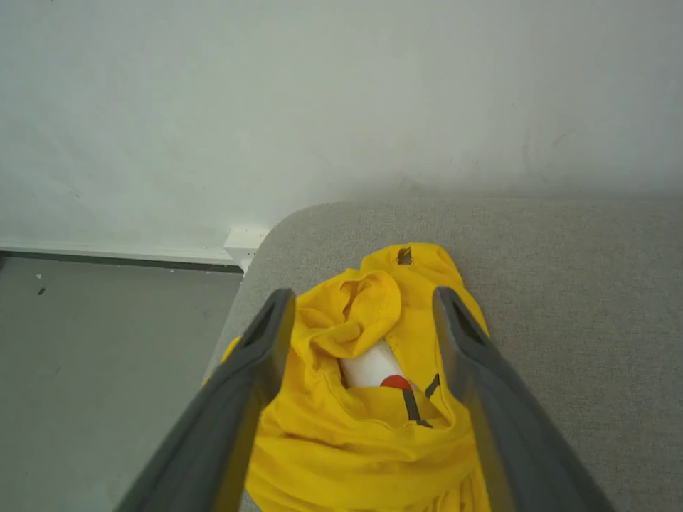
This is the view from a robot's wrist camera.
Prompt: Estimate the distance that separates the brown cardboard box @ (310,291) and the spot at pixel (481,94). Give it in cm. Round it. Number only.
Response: not visible

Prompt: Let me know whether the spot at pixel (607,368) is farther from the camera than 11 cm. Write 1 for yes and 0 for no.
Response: 1

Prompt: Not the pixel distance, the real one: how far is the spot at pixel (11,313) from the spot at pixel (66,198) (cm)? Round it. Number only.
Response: 41

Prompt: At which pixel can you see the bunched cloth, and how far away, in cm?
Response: (365,441), 20 cm

